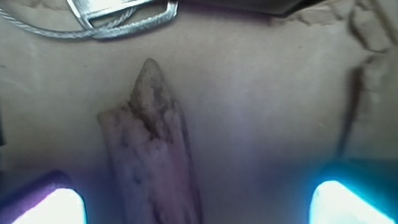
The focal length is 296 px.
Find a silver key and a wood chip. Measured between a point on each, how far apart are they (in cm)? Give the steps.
Silver key: at (114, 10), depth ≈ 7.9 cm
Wood chip: at (152, 180), depth ≈ 7.6 cm
Difference across the image ≈ 4.6 cm
Depth difference = 7.9 - 7.6 = 0.3 cm
Straight-line distance = sqrt(difference across the image^2 + depth difference^2) = sqrt(4.6^2 + 0.3^2) = 4.6 cm
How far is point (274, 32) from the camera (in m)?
0.084
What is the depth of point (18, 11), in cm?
7.8
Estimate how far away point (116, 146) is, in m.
0.077
